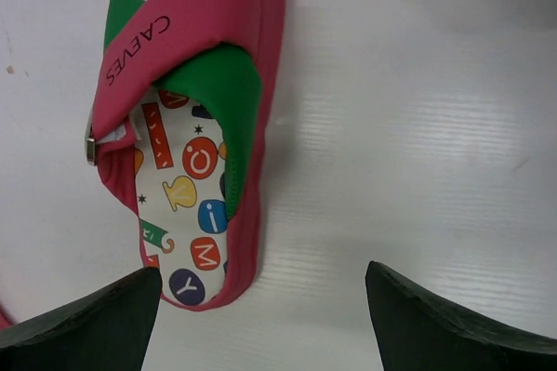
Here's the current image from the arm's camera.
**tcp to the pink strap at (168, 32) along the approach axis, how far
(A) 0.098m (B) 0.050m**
A

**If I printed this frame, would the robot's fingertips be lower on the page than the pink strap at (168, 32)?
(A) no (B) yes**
B

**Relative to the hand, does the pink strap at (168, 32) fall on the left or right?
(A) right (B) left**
B

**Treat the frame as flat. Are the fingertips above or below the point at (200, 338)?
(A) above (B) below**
A

